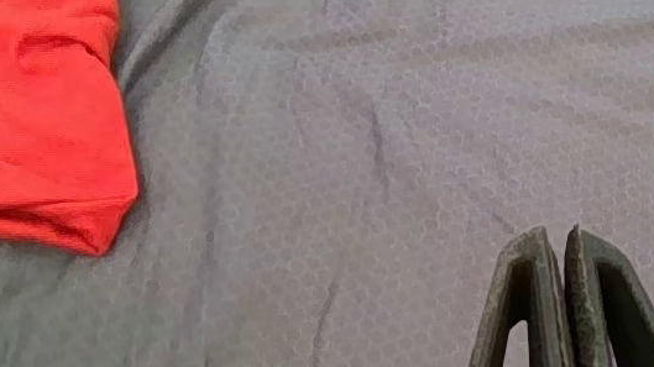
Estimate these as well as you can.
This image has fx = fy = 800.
Question: Is the point at 37,101 nearer to the camera than the point at 597,200, or the other way round? Reply in plain English.
Answer: For the point at 597,200 versus the point at 37,101, closer to the camera is the point at 597,200.

Question: Using depth, how far is the point at 597,200 from the point at 246,356? Roughly is fine. Reply in plain English.
Answer: Measured point to point, the point at 597,200 and the point at 246,356 are 16 centimeters apart.

Question: What's the depth to the point at 87,246? Roughly is fine. Reply in plain English.
Answer: The camera is separated from the point at 87,246 by 36 centimeters.

Question: What is the depth value of the point at 246,356? Roughly is fine. Reply in plain English.
Answer: Relative to the camera, the point at 246,356 sits at a depth of 33 centimeters.

Question: I want to know how far the point at 511,206 is from the camera. Roughly is fine. Reply in plain English.
Answer: In this image, the depth of the point at 511,206 is roughly 34 centimeters.

Question: distance camera the point at 650,80
Roughly is fine. Reply in plain English.
Answer: Looking through the camera, the point at 650,80 is about 37 centimeters away.

Question: At what distance from the camera does the point at 380,297 appear? Roughly is fine. Reply in plain English.
Answer: The photo places the point at 380,297 at a depth of 33 centimeters.

